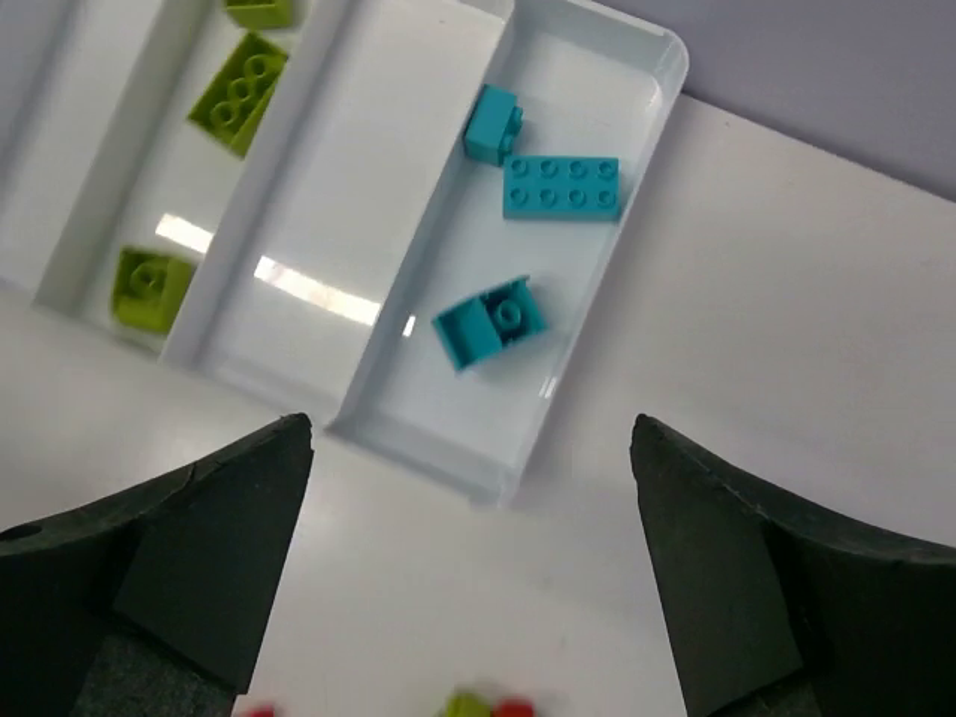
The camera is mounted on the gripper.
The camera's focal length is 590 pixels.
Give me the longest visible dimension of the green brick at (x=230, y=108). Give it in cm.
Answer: 6.1
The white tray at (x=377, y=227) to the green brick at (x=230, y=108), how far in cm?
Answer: 10.0
